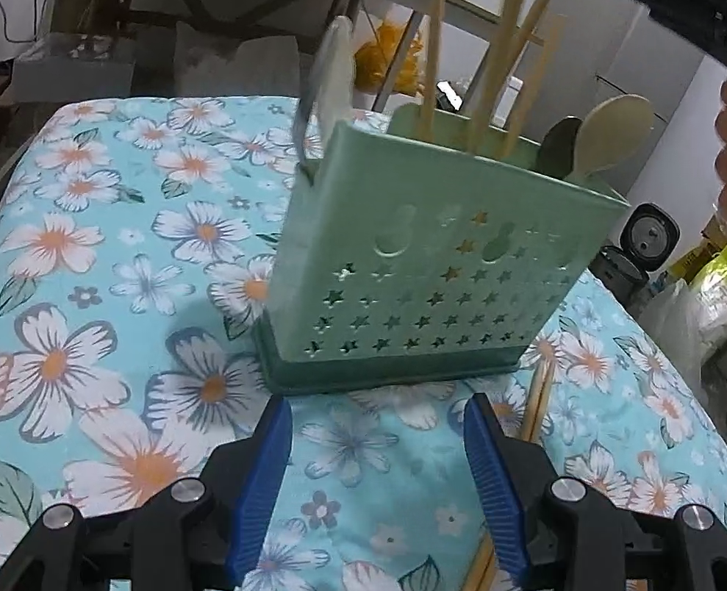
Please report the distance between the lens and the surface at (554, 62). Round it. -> The surface at (554, 62) sits about 1.85 meters away.
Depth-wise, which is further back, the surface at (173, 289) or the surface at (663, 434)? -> The surface at (663, 434) is farther.
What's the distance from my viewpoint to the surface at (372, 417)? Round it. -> The camera is 0.23 meters from the surface at (372, 417).
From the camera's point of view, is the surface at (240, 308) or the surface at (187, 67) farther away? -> It's the surface at (187, 67).
